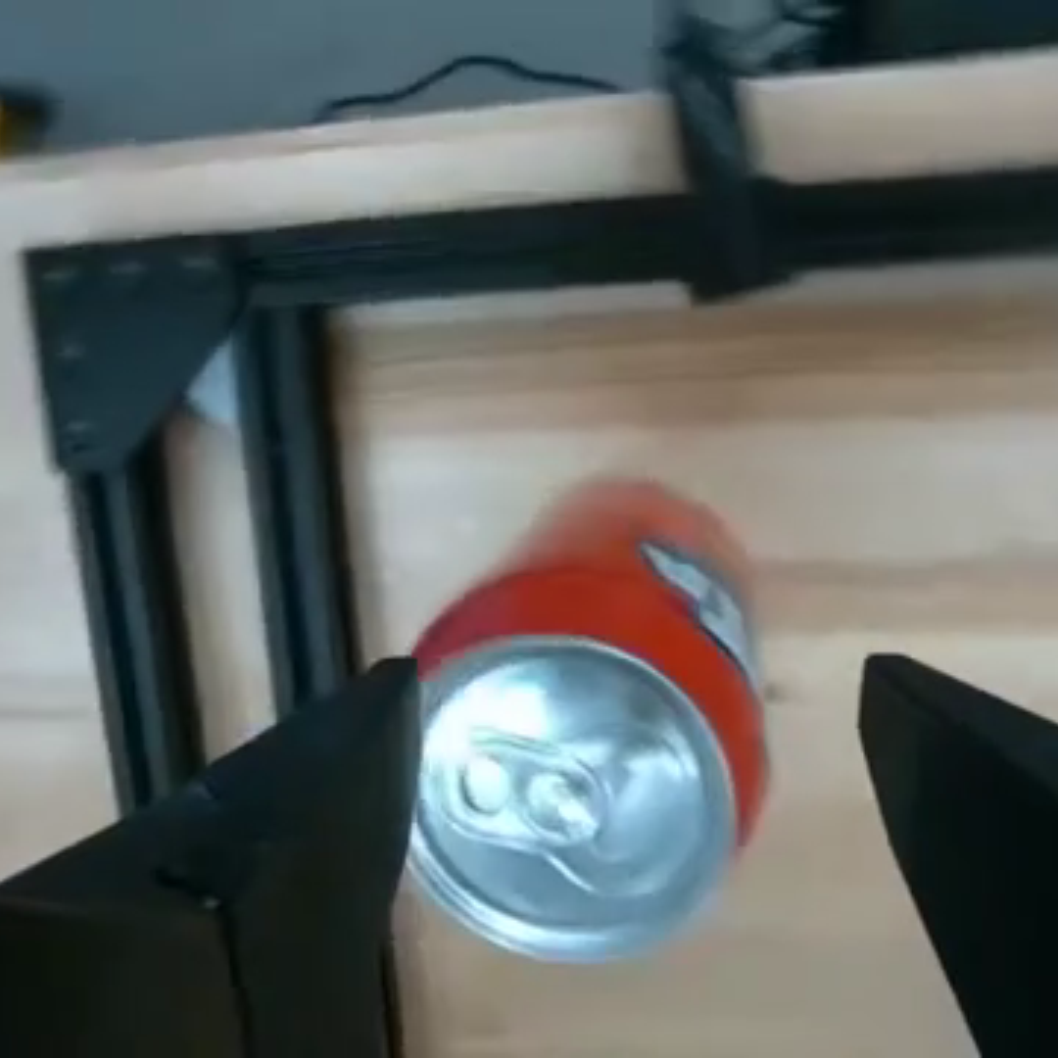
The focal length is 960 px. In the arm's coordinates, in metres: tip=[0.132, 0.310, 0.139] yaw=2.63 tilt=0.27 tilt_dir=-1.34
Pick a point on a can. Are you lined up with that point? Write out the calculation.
Can: at (595, 739)
Spot straight below the gripper: (677, 624)
Gap right in the image ≈ -0.012 m
Gap up in the image ≈ -0.016 m
Image right, in the arm's axes = (cos(yaw), sin(yaw)) = (cos(2.63), sin(2.63)) = (-0.872, 0.490)
Image up, in the arm's axes = (-sin(yaw), cos(yaw)) = (-0.490, -0.872)
Move = gap right * image right + gap up * image up = -0.012 * (-0.872, 0.490) + (-0.016) * (-0.490, -0.872) = (0.018, 0.008) m
New position = tip + move = (0.132, 0.310) + (0.018, 0.008) = (0.150, 0.318) m
Length of the move = sqrt(0.018^2 + 0.008^2) = 0.01970 m
Lined up (within 0.02 m)? 0.01970 < 0.02, so yes
